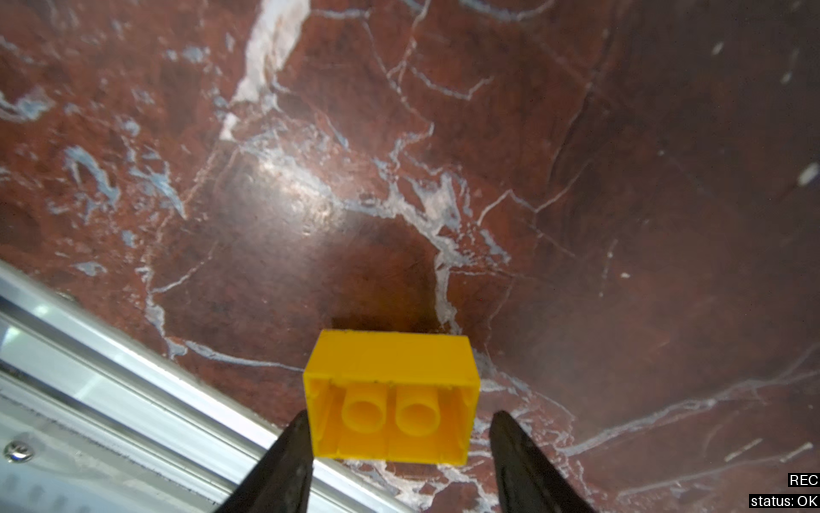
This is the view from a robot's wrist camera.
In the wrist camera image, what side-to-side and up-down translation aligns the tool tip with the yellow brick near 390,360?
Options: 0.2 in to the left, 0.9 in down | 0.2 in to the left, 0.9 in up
0.2 in to the left, 0.9 in up
